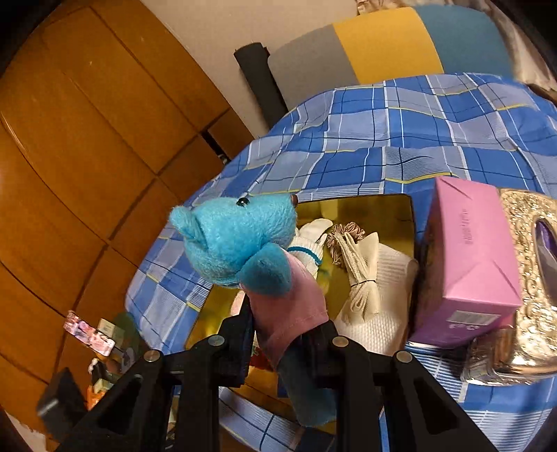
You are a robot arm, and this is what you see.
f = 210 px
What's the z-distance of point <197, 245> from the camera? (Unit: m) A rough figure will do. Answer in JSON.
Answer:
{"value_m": 0.10}
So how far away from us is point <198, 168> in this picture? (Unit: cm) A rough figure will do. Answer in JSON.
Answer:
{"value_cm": 108}
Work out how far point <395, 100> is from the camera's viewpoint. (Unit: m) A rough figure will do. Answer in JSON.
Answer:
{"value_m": 0.43}
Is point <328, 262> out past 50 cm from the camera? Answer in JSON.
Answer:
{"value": false}
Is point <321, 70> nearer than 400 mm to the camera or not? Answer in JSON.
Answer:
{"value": false}
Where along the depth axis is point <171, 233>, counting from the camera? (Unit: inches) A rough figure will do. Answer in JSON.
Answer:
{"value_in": 29}
